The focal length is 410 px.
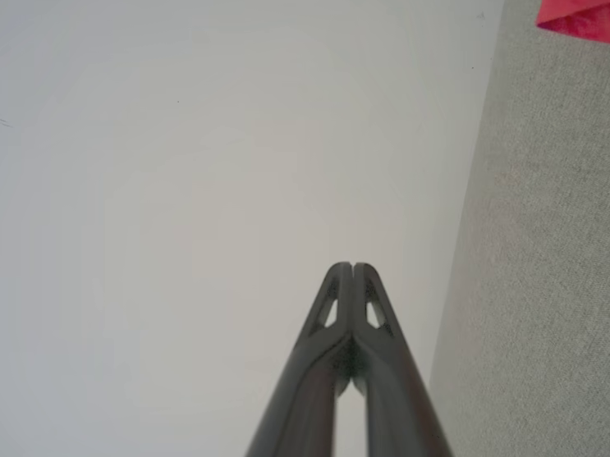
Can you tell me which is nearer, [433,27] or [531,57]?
[531,57]

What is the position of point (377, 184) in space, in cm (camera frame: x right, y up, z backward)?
(11.3, 7.1, -63.1)

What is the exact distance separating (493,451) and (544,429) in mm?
91

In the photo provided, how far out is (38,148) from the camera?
61.1 centimetres

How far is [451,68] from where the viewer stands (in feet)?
1.824

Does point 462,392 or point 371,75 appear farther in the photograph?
point 371,75

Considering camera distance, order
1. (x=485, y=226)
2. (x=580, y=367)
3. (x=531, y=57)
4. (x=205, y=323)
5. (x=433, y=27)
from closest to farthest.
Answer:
(x=580, y=367) → (x=531, y=57) → (x=485, y=226) → (x=433, y=27) → (x=205, y=323)

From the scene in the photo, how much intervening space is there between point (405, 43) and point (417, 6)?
49 mm

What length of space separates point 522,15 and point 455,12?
1.016 feet

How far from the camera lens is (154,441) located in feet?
2.551

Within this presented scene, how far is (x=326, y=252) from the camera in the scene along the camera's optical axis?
0.664 metres

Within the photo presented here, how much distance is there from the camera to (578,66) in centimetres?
19.3

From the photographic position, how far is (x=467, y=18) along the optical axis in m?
0.532

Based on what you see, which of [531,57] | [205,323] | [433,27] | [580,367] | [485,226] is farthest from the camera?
[205,323]

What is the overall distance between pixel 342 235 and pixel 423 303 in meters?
0.194

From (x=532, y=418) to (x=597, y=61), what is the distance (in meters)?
0.203

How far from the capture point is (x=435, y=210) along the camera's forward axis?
0.635 meters

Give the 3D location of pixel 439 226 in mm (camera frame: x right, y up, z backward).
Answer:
(219, 3, -644)

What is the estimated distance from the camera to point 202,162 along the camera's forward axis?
2.003 feet

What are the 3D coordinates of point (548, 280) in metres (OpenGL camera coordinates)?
(0.136, -0.029, -0.212)

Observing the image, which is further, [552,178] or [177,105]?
[177,105]

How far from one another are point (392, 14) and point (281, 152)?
0.247 meters

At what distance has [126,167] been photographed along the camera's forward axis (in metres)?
0.615
